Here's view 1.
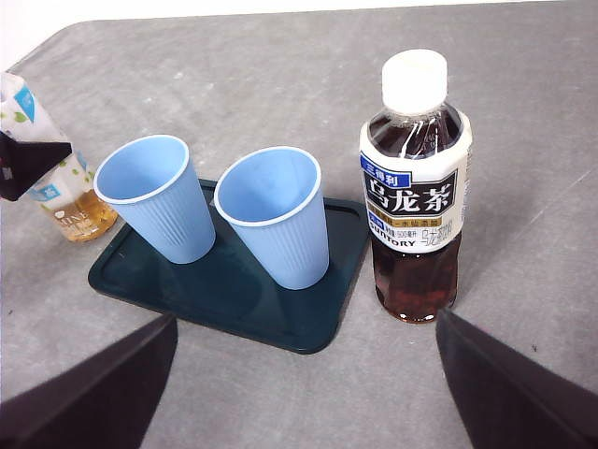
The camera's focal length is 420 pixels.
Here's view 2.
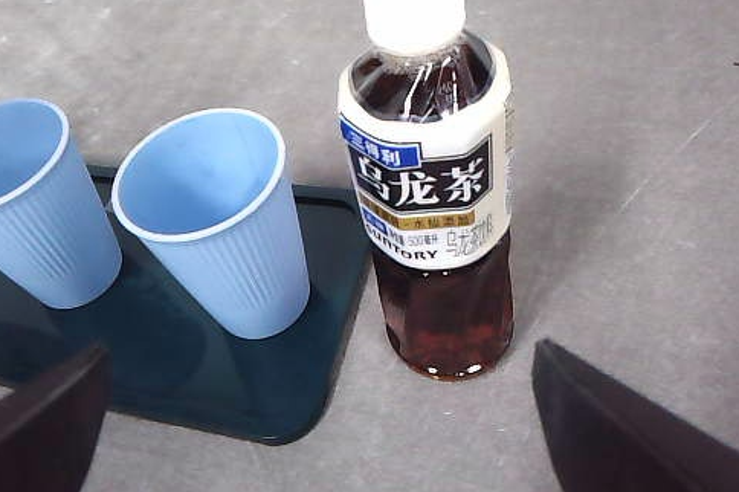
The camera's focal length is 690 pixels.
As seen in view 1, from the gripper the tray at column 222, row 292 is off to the left.
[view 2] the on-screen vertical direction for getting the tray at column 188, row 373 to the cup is up
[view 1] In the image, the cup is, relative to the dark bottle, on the left.
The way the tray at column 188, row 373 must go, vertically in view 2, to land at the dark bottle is up.
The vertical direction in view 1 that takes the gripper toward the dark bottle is up.
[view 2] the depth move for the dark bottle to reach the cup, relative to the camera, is farther
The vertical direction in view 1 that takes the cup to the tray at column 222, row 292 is down.
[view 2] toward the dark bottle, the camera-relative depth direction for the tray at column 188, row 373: closer
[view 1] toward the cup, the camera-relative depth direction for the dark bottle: farther
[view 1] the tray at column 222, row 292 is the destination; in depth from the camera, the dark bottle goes farther
